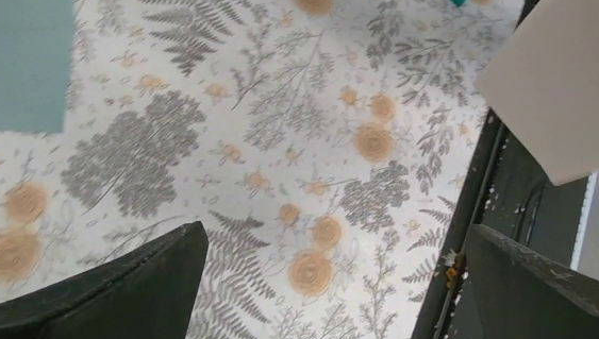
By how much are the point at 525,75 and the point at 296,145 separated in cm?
27.7

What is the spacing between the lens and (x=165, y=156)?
414mm

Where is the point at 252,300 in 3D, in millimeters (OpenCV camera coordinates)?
(-40, 113, 397)

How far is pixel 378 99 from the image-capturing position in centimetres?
48.0

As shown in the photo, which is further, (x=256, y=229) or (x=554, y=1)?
(x=256, y=229)

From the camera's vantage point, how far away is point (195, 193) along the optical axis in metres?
0.411

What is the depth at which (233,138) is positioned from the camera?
432mm

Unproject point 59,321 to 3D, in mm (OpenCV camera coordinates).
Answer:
(-38, 24, 76)

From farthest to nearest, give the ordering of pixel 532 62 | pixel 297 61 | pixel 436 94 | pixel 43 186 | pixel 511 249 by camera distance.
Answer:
pixel 436 94 → pixel 297 61 → pixel 43 186 → pixel 532 62 → pixel 511 249

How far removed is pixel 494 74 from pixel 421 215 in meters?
0.271

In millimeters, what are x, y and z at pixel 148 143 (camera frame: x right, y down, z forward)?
(-131, -22, 413)

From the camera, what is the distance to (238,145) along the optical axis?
432mm

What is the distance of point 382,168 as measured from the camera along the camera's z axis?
1.506 feet

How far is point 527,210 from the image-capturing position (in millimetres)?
484

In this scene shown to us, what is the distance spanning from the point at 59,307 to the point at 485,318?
10.5cm

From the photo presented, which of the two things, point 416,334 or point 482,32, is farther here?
point 482,32

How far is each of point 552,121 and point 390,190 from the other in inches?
10.78

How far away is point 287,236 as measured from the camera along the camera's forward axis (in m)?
0.419

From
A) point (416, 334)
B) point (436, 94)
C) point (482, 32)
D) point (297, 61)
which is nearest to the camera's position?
point (416, 334)

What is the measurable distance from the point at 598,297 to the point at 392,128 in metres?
0.401

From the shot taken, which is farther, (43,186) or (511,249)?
(43,186)

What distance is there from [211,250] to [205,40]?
20.1 centimetres

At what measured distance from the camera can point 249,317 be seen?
0.393m
